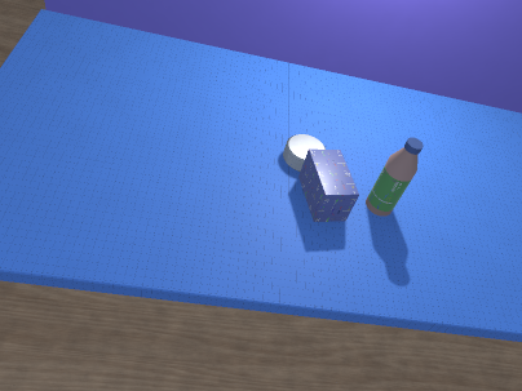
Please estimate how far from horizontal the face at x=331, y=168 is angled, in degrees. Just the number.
0
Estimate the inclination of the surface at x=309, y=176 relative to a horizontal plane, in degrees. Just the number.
90
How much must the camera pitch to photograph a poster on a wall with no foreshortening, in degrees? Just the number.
47
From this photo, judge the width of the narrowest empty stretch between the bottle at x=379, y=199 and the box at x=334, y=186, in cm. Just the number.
5.8
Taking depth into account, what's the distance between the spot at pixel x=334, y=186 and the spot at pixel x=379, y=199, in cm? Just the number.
11.4
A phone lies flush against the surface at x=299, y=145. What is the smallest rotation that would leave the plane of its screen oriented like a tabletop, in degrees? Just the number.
0
